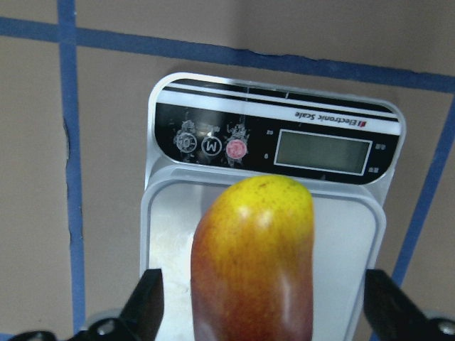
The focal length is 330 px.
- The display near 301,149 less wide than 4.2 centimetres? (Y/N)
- Y
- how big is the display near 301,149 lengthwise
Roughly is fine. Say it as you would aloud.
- five centimetres
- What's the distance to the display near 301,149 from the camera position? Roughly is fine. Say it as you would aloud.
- nineteen centimetres
